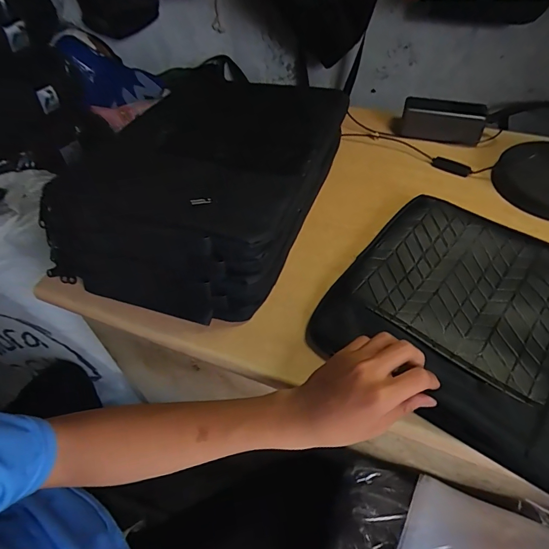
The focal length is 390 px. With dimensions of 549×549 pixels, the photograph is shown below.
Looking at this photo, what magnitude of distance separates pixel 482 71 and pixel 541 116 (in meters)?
0.203

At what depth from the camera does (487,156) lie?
628 mm

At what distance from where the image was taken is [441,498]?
1.507 feet

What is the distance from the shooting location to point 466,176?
60.2 centimetres

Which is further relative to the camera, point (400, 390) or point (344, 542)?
point (344, 542)

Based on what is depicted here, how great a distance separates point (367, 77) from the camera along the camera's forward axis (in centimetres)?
118.1

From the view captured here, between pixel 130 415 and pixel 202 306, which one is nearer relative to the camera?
pixel 130 415

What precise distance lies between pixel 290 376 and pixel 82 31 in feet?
4.992

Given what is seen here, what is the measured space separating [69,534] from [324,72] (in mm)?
1212

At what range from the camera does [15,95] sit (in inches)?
38.85

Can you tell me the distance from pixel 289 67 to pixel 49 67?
2.250 feet

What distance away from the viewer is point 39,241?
0.738 meters

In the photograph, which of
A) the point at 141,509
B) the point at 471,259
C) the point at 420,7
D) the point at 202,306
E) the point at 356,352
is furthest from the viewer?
the point at 420,7

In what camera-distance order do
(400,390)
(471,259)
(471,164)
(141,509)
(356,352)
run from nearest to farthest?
(400,390)
(356,352)
(471,259)
(141,509)
(471,164)

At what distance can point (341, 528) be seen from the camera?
45.0 cm

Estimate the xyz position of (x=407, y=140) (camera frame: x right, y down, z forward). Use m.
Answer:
(0.228, -0.230, 0.672)

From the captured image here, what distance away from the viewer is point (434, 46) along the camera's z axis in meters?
1.057

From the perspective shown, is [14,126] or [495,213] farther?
[14,126]

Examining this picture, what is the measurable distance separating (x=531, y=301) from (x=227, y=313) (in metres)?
0.332

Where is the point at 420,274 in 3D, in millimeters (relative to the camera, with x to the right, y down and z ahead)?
(169, 0, 451)

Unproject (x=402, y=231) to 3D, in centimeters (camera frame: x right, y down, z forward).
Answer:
(16.0, -5.4, 49.2)

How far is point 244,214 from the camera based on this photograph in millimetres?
393

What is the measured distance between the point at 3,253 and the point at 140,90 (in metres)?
0.865
